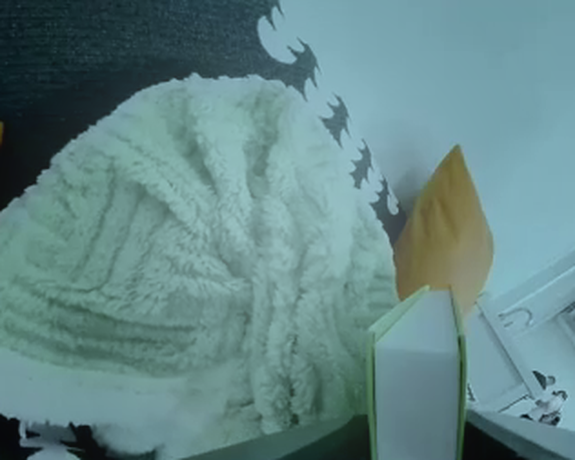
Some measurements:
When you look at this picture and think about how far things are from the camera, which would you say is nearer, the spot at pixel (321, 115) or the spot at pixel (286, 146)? The spot at pixel (286, 146).
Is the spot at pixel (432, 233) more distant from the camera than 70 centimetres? No.
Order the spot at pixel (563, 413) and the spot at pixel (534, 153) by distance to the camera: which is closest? The spot at pixel (534, 153).
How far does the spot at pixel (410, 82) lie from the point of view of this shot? 30.9 centimetres.
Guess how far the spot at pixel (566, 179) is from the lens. 47.7 centimetres.
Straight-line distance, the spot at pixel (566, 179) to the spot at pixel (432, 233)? 55.6 centimetres.
